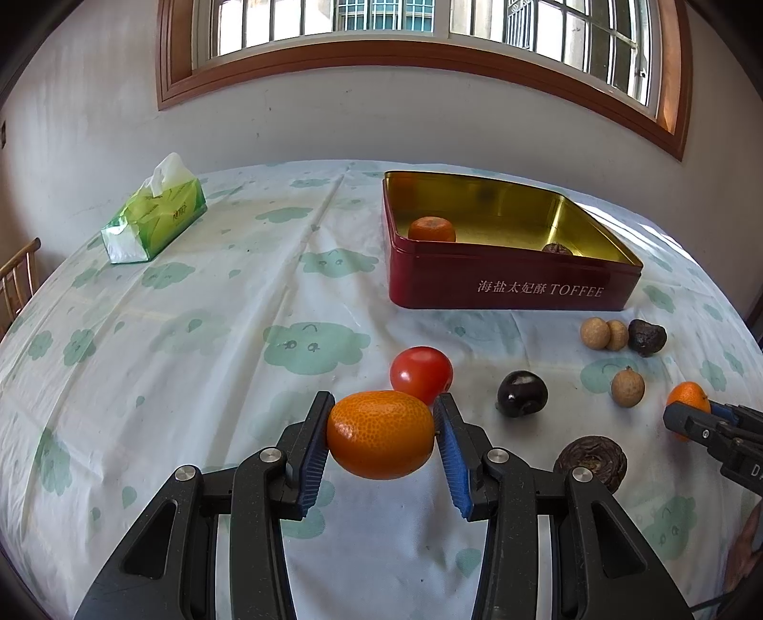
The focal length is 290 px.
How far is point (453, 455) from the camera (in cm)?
8.7
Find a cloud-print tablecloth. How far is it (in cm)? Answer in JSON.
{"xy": [191, 334], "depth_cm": 17.8}
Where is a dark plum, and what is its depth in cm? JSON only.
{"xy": [522, 394], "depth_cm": 13.4}
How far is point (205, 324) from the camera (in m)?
0.186
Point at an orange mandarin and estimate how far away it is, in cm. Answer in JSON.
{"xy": [380, 434], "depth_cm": 9.6}
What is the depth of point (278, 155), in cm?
61.4
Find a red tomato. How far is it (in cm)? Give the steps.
Location: (421, 375)
Edges: (394, 359), (449, 386)
Span in pixels = sqrt((449 - 394)**2 + (386 - 359)**2) = 61 px
Actual span ~ 3.0 cm
Depth = focal length * actual span / span in pixels = 290 * 3.0 / 61 = 14.3 cm
